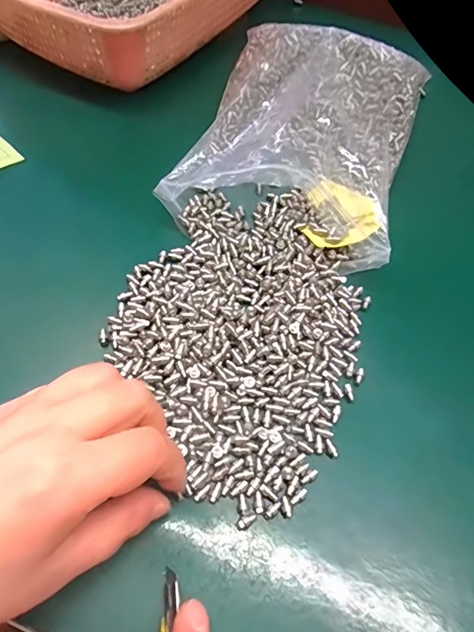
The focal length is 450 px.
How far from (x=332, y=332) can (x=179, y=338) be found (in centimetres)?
9.4

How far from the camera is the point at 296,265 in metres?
0.30

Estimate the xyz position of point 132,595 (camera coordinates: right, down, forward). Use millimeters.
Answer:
(-47, 125, 201)

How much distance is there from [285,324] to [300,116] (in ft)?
0.68

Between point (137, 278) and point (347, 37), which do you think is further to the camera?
point (347, 37)

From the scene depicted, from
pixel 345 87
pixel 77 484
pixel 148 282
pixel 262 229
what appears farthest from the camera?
pixel 345 87

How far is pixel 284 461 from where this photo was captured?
0.23m

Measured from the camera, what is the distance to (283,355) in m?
0.26

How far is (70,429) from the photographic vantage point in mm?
173

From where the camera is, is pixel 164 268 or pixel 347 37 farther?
pixel 347 37

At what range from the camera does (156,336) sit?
26.5cm

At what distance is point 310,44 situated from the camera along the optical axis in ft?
1.26

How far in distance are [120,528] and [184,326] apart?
0.12 meters

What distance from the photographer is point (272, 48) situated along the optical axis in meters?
0.39

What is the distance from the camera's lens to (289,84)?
38.4cm

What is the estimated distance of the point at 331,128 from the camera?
1.219 feet

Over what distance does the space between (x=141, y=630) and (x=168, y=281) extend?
0.605ft

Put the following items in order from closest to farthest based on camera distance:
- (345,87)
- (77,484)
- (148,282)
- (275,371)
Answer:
(77,484)
(275,371)
(148,282)
(345,87)

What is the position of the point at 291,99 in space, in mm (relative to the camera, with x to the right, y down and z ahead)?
(46, -183, 382)

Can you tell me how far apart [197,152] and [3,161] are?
15.0cm

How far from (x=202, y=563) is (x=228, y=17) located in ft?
1.53

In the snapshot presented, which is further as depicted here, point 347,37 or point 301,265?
point 347,37

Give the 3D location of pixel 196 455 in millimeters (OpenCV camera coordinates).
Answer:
(-21, 72, 231)
